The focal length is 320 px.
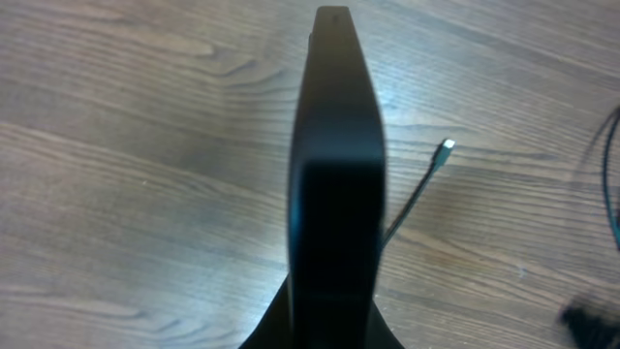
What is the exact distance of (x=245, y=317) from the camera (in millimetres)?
345

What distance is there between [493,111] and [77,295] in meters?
0.475

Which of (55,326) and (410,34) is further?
(55,326)

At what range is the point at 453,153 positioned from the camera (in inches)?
12.95

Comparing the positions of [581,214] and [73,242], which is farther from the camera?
[581,214]

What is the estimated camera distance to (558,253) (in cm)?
35.9

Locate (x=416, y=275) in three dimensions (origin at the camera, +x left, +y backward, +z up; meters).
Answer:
(-0.117, -0.350, -0.112)

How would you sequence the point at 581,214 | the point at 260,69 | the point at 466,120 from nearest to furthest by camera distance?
1. the point at 260,69
2. the point at 466,120
3. the point at 581,214

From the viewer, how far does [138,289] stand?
330mm

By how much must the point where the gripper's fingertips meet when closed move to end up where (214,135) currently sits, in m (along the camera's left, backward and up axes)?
(0.093, -0.213, 0.073)

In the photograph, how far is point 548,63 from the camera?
32.0 centimetres

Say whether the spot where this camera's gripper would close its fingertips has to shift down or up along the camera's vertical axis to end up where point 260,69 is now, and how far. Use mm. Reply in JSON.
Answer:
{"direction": "up", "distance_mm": 135}

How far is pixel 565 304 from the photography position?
37.1 cm

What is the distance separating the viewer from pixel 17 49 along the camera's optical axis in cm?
28.3

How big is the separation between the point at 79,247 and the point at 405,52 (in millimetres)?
382

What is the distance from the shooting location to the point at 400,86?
12.33 inches

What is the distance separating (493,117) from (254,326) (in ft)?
1.116

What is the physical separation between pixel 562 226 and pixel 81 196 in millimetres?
515

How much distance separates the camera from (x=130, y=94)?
296 mm

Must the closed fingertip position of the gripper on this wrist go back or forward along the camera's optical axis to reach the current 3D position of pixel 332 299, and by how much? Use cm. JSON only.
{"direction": "back", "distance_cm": 4.7}

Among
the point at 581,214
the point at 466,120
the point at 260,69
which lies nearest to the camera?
the point at 260,69

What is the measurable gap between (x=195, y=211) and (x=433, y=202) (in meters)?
0.250

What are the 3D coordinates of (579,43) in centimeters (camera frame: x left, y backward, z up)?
(-27.5, -31.9, 13.5)

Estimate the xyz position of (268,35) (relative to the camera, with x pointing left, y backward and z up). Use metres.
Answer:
(0.040, -0.296, 0.132)

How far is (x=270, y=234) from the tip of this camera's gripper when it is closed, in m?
0.240

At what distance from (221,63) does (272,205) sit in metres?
0.146

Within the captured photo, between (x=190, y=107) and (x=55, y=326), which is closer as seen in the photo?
(x=190, y=107)
